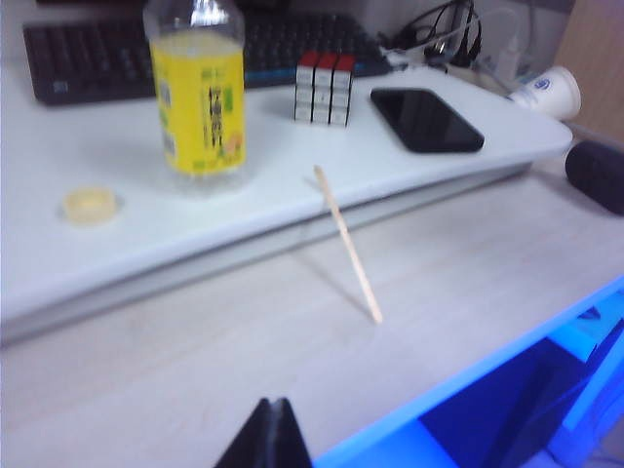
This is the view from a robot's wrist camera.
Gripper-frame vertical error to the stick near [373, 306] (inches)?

down: 5.2 inches

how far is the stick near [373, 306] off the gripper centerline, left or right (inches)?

right: 1.9 inches

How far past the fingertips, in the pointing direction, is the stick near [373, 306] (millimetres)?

205 millimetres

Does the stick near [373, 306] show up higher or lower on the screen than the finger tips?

higher

